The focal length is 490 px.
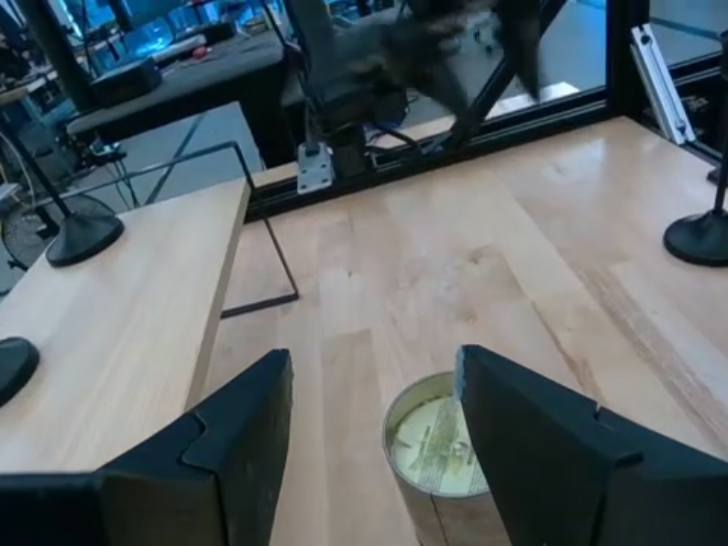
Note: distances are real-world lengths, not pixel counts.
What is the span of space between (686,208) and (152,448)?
0.54 metres

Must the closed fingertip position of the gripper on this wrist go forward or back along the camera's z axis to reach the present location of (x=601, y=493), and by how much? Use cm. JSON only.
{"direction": "back", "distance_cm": 4.9}

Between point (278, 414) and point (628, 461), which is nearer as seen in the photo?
point (628, 461)

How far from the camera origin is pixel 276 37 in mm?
1066

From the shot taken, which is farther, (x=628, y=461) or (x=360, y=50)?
(x=360, y=50)

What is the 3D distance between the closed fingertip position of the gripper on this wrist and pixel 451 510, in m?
0.16

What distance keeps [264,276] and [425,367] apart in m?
0.25

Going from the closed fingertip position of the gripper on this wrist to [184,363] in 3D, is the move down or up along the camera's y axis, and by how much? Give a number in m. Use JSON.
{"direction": "down", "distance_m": 0.028}

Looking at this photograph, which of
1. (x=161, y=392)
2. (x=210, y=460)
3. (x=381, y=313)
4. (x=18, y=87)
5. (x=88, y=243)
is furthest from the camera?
(x=18, y=87)

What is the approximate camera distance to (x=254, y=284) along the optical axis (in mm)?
572

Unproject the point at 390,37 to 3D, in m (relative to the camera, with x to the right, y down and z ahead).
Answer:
(0.018, -0.162, 0.340)

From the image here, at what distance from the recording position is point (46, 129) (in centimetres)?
393.4

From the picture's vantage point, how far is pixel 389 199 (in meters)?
0.65

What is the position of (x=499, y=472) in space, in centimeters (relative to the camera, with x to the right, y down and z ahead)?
(2.4, 3.5, 8.8)

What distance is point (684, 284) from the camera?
0.41m

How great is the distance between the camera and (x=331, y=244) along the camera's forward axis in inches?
23.49

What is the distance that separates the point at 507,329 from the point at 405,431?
0.585 ft

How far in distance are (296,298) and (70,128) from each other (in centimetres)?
75.5

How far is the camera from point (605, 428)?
0.07 m

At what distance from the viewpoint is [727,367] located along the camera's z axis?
0.34m

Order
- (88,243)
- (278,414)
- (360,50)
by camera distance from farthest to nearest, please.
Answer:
(88,243) > (360,50) > (278,414)

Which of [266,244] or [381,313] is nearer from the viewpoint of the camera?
[381,313]

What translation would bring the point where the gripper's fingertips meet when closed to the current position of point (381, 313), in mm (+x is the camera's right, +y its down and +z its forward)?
(14, 18, 363)

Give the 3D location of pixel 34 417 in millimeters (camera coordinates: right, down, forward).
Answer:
(-177, 78, 248)

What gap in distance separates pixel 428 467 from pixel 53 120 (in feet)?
15.79

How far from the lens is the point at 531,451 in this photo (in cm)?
7.7

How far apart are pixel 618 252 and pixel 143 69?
0.91 metres
